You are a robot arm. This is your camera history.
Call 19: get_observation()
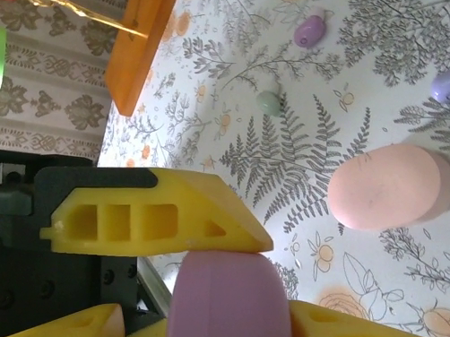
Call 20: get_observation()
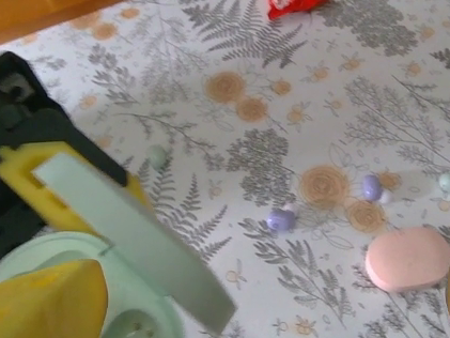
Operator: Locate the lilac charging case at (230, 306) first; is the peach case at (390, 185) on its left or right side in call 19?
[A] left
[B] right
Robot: B
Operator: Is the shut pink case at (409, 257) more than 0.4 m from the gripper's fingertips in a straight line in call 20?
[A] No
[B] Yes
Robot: A
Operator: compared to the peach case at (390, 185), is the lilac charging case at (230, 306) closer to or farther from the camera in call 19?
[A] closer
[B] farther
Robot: A
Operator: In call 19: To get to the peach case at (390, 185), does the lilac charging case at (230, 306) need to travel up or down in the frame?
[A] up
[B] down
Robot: A
